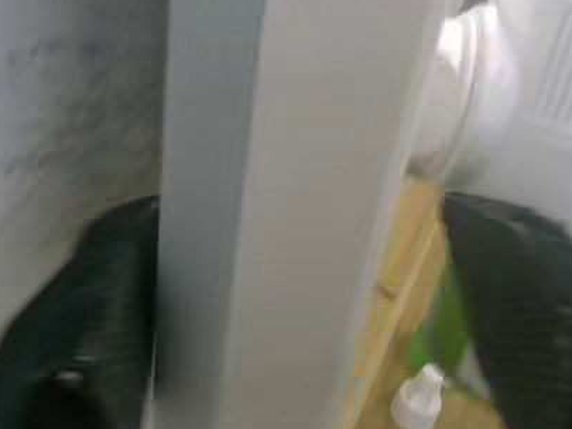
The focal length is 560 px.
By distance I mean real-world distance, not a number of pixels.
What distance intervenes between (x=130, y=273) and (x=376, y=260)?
3.2 centimetres

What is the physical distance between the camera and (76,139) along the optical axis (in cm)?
8.7

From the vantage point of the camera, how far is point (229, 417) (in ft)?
0.272

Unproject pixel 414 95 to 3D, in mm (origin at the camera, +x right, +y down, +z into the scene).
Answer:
(14, -14, 63)

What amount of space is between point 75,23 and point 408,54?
0.047 meters

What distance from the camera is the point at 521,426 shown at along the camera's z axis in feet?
0.235

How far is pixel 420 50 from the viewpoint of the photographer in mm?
60

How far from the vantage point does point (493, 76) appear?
86 mm

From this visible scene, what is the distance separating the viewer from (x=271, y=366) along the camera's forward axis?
80mm

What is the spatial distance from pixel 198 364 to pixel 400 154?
0.041 metres

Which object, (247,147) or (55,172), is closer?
(247,147)

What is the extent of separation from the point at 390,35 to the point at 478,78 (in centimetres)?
3.3

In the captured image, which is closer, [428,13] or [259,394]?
[428,13]

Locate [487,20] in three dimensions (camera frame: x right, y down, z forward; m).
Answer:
(0.032, -0.031, 0.088)

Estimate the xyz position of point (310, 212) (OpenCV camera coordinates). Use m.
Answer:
(0.003, 0.000, 0.070)

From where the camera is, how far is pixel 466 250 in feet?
0.285

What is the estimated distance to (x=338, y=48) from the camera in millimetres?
60

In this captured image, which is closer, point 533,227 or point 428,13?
point 428,13

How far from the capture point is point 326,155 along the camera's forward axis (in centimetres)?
6.6

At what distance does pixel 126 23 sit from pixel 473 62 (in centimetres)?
5.5
